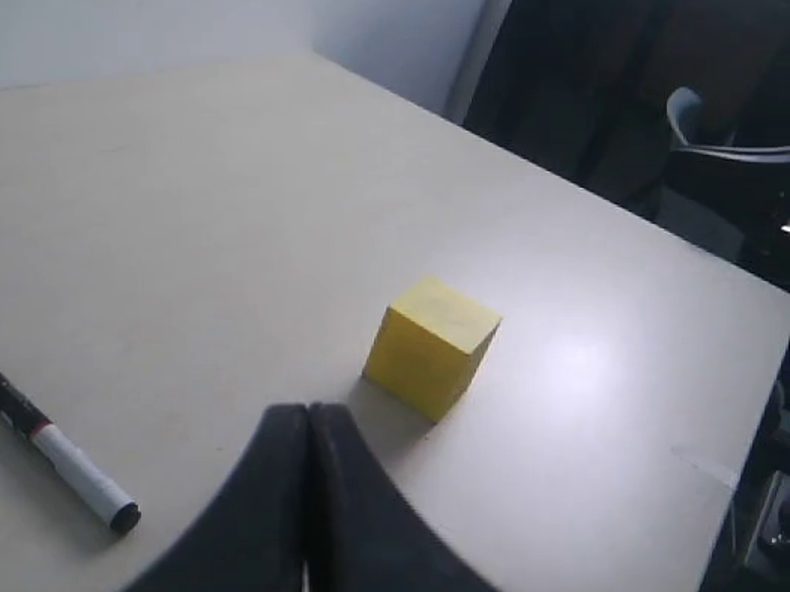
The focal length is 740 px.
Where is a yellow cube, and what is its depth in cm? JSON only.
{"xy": [434, 337], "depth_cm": 43.6}
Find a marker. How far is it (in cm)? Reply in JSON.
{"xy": [96, 490], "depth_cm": 36.0}
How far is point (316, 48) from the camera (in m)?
1.050
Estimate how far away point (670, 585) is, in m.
0.398
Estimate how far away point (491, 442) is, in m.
0.459
